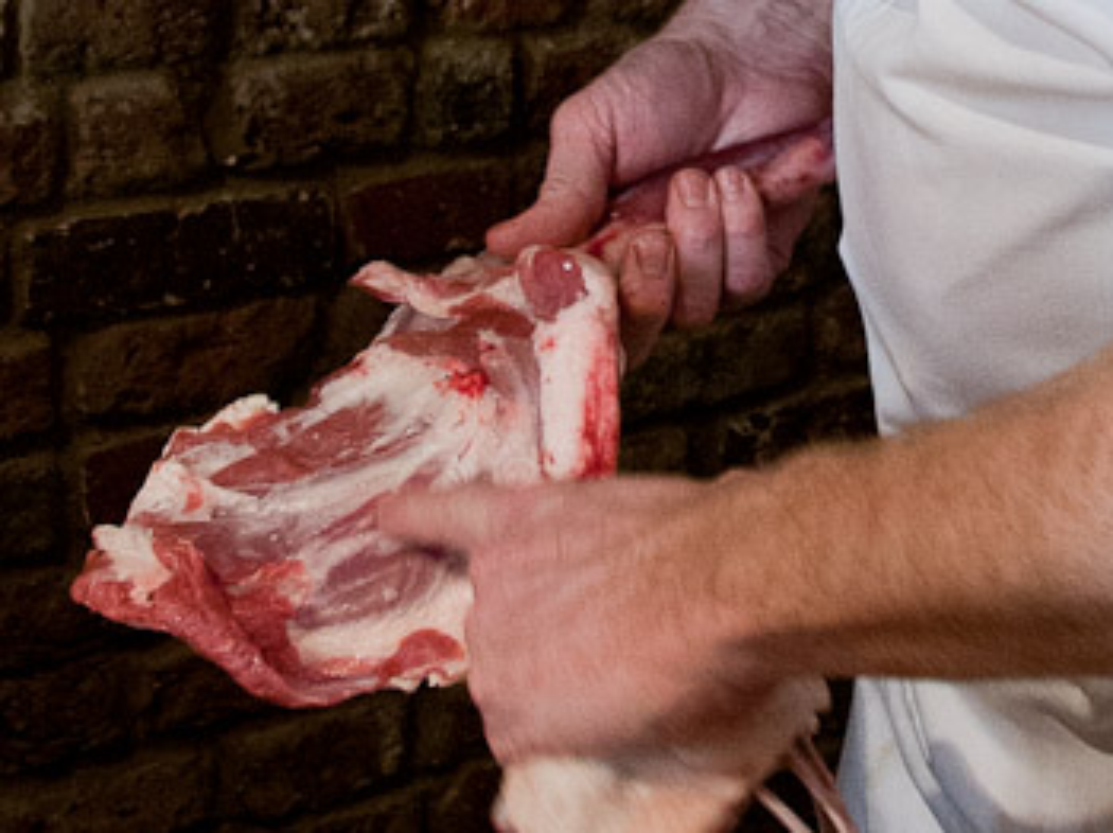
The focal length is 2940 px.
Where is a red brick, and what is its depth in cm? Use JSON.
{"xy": [176, 255], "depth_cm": 187.3}
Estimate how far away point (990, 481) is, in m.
1.149
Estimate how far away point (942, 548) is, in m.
1.157
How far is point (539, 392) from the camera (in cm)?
146.3
